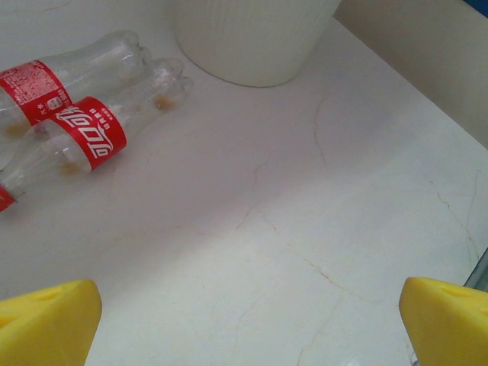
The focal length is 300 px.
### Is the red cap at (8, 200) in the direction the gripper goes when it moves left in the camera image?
Yes.

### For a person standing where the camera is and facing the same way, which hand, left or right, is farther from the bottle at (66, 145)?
Right.

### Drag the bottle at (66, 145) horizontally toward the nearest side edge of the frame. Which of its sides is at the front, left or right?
Left.

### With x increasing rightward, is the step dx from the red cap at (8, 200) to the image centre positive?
Yes.

